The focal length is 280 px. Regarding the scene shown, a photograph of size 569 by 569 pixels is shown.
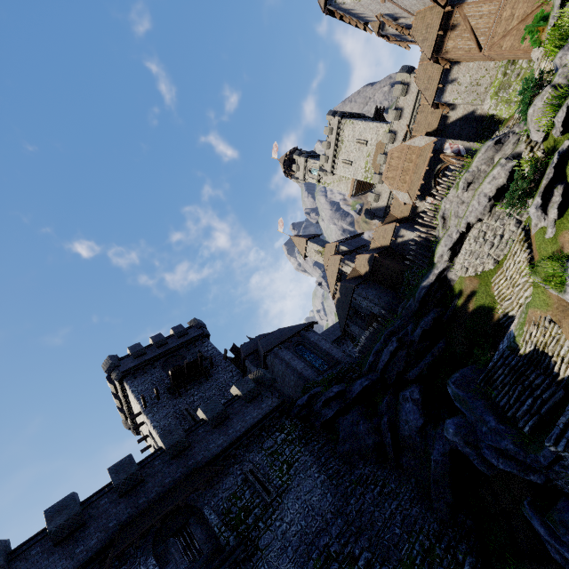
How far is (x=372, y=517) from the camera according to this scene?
16.1 metres

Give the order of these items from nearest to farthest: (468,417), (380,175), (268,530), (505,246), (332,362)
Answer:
(468,417) → (268,530) → (505,246) → (332,362) → (380,175)

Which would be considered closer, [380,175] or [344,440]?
[344,440]

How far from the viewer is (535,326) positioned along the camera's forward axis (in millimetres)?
12734

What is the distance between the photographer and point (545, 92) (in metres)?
11.5

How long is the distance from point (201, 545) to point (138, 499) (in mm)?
4276

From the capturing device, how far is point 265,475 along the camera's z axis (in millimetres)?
17875

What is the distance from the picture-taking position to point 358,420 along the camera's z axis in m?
20.2

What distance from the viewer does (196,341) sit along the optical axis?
34719 mm

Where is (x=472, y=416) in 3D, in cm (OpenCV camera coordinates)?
(937, 658, 1418)

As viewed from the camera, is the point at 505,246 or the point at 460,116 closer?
the point at 505,246

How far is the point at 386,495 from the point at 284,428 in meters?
7.34

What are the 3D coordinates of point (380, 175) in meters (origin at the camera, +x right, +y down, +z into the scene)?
(15.44, -17.60, 45.97)

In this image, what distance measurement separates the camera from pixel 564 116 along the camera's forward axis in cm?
1094

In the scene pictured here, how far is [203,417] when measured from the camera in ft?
66.8

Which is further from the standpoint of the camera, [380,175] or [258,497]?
[380,175]

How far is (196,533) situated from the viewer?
15.5 m

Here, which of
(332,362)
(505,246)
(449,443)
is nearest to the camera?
(449,443)

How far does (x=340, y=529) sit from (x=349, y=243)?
35.1 m

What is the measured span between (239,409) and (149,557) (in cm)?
884

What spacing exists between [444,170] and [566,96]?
98.8 ft

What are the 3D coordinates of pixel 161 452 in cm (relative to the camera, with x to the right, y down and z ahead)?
(-781, 1063, 1805)

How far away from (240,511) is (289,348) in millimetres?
13346
